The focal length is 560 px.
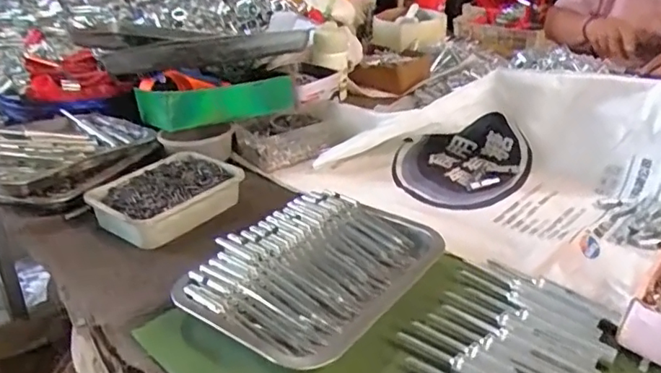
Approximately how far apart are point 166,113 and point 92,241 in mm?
281

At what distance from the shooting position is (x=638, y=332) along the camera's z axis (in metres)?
0.481

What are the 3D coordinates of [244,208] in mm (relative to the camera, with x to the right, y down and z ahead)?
(-114, 29, 736)

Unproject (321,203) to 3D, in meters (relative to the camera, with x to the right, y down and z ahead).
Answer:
(-0.010, 0.019, 0.633)

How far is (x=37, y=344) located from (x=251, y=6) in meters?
0.744

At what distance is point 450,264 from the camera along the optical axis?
58.2 cm

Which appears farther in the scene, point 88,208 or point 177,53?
point 177,53

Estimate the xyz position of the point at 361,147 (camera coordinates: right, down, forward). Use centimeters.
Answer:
(4.4, -5.4, 77.9)

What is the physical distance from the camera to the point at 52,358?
1.024 metres

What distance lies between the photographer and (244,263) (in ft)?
1.760

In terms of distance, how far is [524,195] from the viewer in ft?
2.473

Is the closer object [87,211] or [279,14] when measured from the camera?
[87,211]

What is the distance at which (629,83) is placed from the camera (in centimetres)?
72.4

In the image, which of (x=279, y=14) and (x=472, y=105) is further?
(x=279, y=14)

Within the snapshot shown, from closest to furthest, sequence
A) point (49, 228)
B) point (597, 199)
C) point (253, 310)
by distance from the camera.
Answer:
1. point (253, 310)
2. point (49, 228)
3. point (597, 199)

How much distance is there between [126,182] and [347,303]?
34.0 centimetres

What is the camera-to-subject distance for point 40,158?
728 mm

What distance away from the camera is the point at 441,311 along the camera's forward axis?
0.541 meters

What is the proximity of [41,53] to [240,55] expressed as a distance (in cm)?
36.0

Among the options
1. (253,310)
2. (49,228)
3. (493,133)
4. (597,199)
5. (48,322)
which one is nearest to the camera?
(253,310)

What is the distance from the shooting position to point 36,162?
0.715 m

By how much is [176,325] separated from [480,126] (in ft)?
1.719

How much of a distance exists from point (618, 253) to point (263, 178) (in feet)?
1.521
